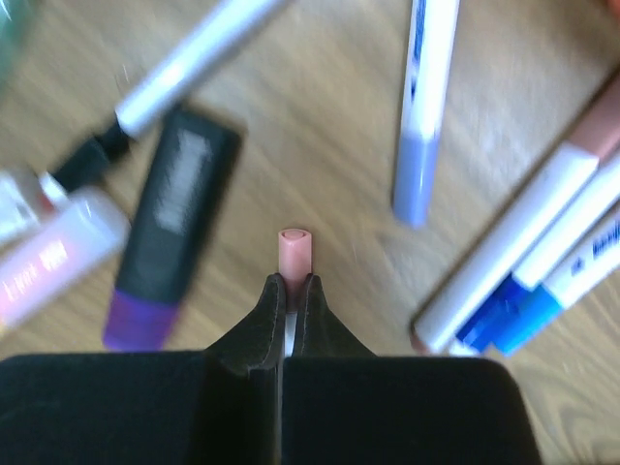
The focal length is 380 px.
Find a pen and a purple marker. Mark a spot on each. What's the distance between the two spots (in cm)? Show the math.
Pen: pixel (433, 18), depth ≈ 10.2 cm
Purple marker: pixel (197, 150), depth ≈ 12.1 cm
Gap in the image plane ≈ 7.7 cm
Depth gap = 12.1 - 10.2 = 1.9 cm
Distance = √(gap in the image plane² + depth gap²) = √(7.7² + 1.9²) = 7.9 cm
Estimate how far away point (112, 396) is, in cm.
3.2
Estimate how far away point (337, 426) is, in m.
0.030
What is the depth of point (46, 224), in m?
0.139
